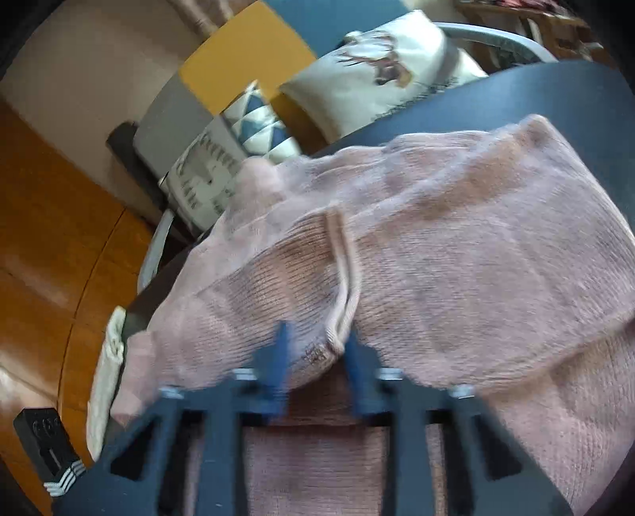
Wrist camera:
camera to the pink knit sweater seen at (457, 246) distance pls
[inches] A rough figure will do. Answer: 4
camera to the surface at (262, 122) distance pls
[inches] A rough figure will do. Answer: 24
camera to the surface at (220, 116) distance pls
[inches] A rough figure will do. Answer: 23
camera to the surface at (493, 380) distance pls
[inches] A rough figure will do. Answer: 3
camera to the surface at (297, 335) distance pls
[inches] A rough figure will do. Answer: 5
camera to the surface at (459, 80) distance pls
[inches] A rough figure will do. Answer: 16
